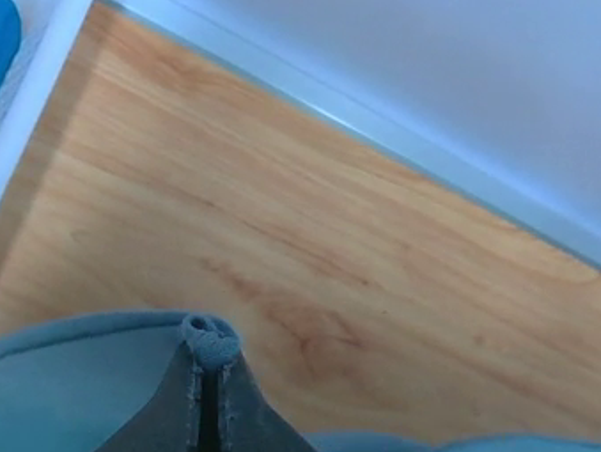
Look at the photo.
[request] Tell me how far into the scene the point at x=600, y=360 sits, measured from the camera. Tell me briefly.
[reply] The z-distance from the camera to the point at x=600, y=360 is 0.576 metres.
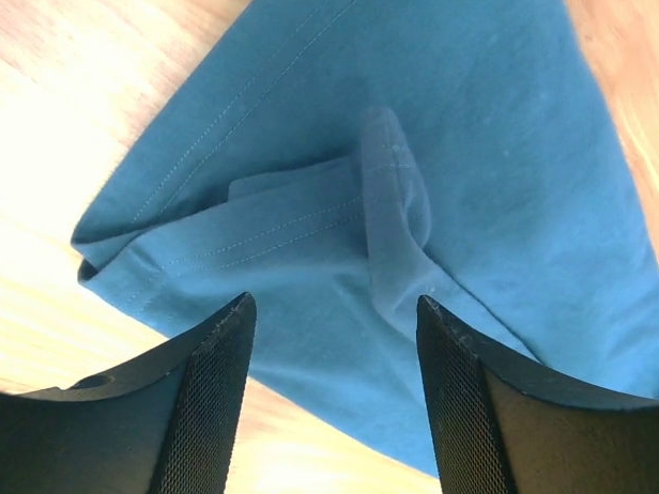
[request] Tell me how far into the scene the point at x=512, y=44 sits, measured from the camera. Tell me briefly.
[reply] The z-distance from the camera to the point at x=512, y=44 is 0.156 metres.
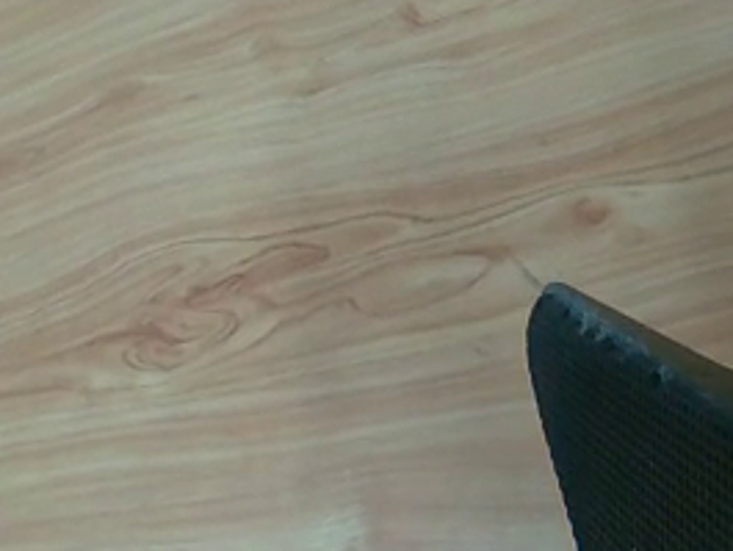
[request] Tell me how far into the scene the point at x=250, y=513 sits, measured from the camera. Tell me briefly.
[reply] The z-distance from the camera to the point at x=250, y=513 is 0.332 metres.
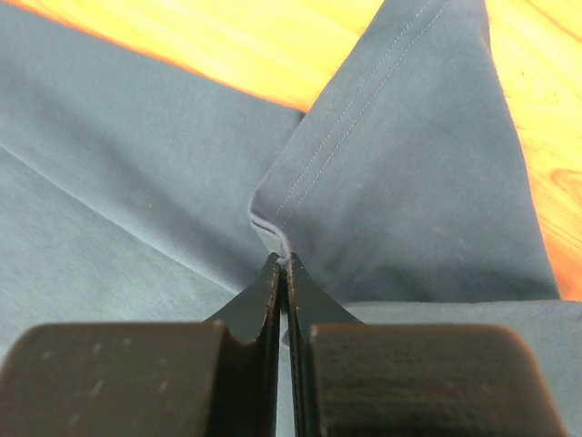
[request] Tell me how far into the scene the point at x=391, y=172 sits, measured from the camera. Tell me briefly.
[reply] The z-distance from the camera to the point at x=391, y=172 is 0.160 metres.
